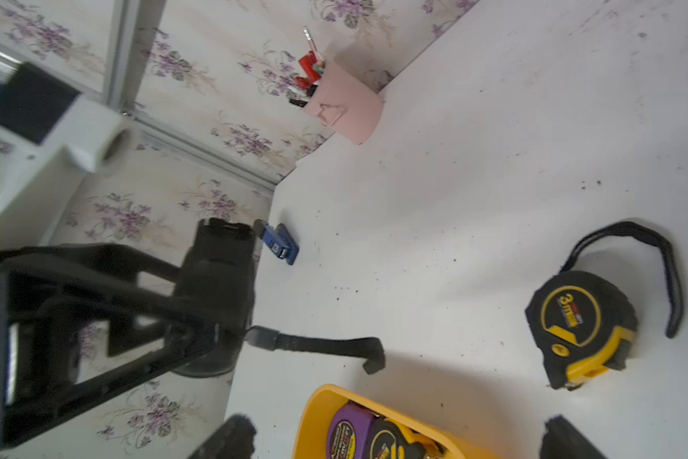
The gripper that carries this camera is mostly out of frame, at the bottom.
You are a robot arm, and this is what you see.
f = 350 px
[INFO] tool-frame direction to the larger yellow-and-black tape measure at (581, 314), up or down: down
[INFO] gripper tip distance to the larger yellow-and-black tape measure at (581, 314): 7.1 inches
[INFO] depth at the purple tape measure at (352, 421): 14.2 inches
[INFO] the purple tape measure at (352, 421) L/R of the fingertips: left
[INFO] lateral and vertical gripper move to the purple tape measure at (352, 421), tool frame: 1.6 inches to the left, 9.2 inches down
